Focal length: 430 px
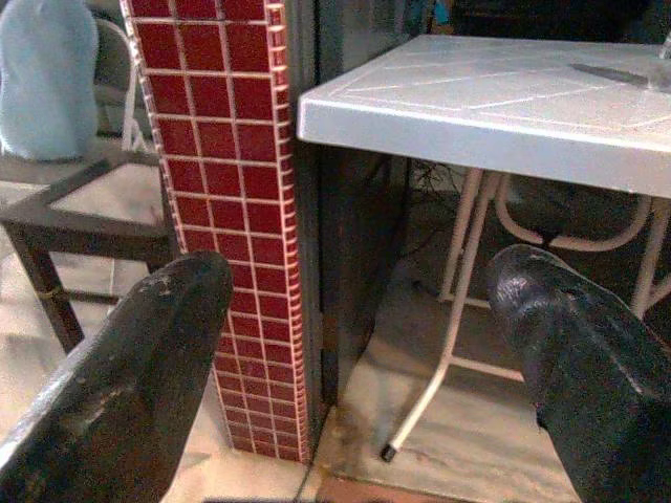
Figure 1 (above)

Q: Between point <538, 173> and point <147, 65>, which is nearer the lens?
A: point <538, 173>
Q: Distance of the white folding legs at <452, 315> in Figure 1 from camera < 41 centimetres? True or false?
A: false
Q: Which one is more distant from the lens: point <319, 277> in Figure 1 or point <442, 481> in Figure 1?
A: point <442, 481> in Figure 1
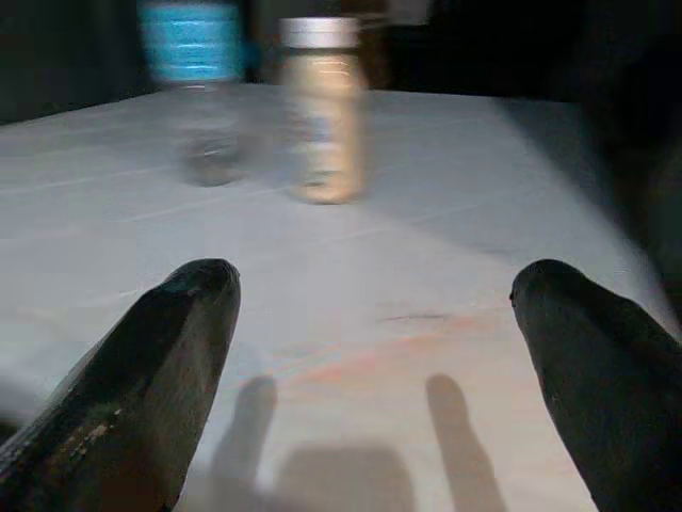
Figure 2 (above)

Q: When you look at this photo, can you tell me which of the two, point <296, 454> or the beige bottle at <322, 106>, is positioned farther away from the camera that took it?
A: the beige bottle at <322, 106>
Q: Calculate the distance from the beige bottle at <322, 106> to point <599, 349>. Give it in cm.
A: 24.1 centimetres
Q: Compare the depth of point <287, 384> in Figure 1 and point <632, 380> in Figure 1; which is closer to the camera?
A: point <632, 380> in Figure 1
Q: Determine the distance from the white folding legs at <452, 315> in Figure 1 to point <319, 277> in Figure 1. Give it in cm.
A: 33.3 centimetres
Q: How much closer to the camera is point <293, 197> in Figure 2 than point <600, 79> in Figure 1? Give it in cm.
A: 25.4 centimetres
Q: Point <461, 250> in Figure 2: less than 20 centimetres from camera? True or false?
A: false
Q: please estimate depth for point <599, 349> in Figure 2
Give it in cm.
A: 7.1 centimetres
